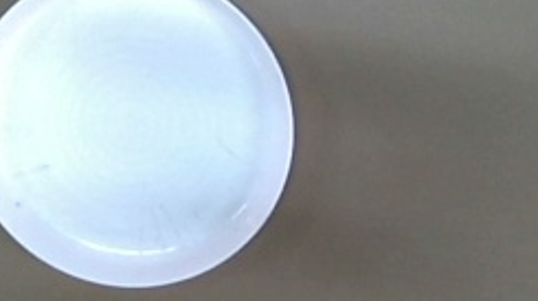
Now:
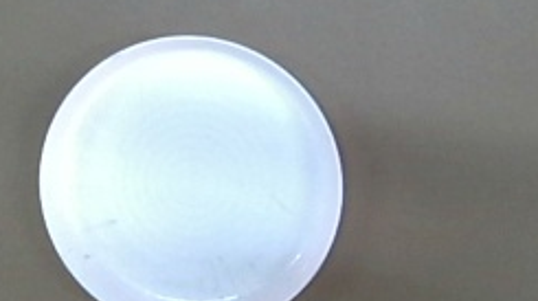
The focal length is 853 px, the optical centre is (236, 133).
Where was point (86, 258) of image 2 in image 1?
[17, 206]
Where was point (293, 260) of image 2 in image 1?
[240, 209]
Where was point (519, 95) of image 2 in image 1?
[484, 33]
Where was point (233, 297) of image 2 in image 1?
[176, 247]
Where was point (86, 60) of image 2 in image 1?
out of view
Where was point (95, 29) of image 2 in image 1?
out of view
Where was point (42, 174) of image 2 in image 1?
out of view
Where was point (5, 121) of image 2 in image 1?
out of view
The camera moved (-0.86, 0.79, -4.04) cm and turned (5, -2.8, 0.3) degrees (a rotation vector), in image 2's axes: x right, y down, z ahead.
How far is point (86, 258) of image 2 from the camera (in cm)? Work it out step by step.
Same point in image 1: (17, 206)
Lens distortion: small
Corrected for the turn = (17, 206) rotated by (-5, 2.8, -0.3) degrees = (59, 282)
Parallax in x = 59 - 86 = -27 px
Pixels from centre = 59 - 236 = -177 px
Depth = (focal length * move right - pixels from centre * move ahead) / parallax = (853 * (-0.86) - (-177) * (-4.04)) / (-27) = (-733.58 - 715.08) / (-27) = -1448.66 / (-27) = 53.7 cm
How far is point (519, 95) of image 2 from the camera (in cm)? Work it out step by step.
Same point in image 1: (484, 33)
Lens distortion: small
Corrected for the turn = (484, 33) rotated by (-5, 2.8, -0.3) degrees = (528, 106)
Parallax in y = 106 - 95 = 11 px
Pixels from centre = 106 - 133 = -27 px
Depth = (focal length * move down - pixels from centre * move ahead) / parallax = (853 * 0.79 - (-27) * (-4.04)) / 11 = (673.87 - 109.08) / 11 = 564.79 / 11 = 51.3 cm
